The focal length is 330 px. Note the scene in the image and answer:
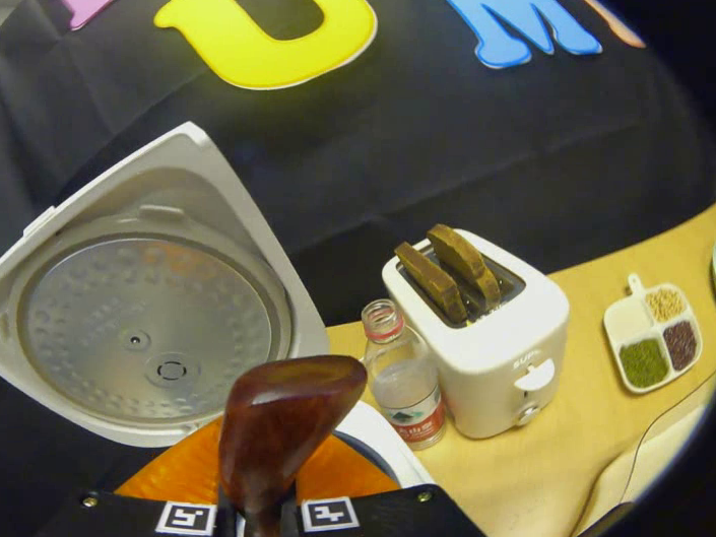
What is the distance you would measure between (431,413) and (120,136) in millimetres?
650

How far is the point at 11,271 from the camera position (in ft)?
0.310

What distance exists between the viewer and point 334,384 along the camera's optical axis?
6.9 cm

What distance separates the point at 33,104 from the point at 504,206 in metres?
0.949

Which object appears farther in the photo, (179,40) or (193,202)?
(179,40)

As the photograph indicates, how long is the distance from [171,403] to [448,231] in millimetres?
292

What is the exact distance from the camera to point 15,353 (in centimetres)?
11.0

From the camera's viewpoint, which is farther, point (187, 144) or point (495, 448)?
point (495, 448)

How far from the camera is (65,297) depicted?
0.122m

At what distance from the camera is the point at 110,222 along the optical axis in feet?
0.397

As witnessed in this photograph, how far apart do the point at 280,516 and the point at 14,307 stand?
180 millimetres

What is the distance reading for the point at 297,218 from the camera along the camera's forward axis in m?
0.500

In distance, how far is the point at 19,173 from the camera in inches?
15.10

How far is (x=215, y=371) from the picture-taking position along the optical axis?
0.630 ft

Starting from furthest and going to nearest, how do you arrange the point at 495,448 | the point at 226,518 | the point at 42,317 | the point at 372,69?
1. the point at 372,69
2. the point at 495,448
3. the point at 42,317
4. the point at 226,518

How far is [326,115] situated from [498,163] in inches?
10.57

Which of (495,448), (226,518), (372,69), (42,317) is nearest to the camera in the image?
(226,518)

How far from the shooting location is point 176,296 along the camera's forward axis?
0.527ft

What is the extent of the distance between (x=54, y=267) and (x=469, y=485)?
1.282 feet

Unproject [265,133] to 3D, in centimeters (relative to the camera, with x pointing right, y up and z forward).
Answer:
(-12.2, 22.8, 43.5)

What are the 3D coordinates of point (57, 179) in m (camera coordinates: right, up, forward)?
(-0.578, 0.221, 0.429)

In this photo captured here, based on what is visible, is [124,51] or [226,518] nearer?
[226,518]

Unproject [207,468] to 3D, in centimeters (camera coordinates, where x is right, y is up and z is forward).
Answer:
(-4.2, -7.4, 7.9)
